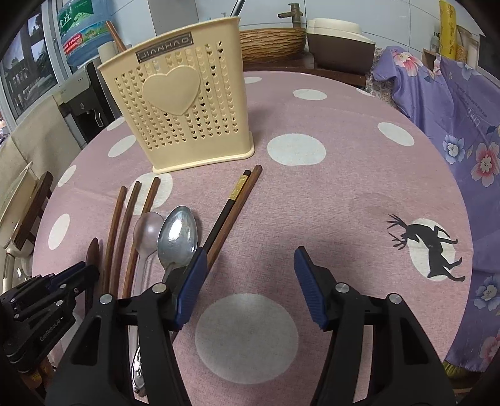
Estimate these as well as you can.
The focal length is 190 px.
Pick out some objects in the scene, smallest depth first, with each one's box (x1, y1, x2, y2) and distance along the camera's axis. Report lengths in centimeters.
wooden chopstick: [99, 186, 127, 295], 13.9 cm
wooden chopstick: [122, 177, 161, 298], 14.0 cm
wooden chopstick: [109, 181, 141, 298], 14.1 cm
metal spoon: [131, 206, 198, 397], 14.7 cm
wooden chopstick: [207, 165, 262, 271], 14.8 cm
cream plastic basket: [99, 17, 254, 174], 15.0 cm
black chopstick: [203, 170, 251, 253], 16.9 cm
brown wicker basket: [240, 28, 306, 62], 49.5 cm

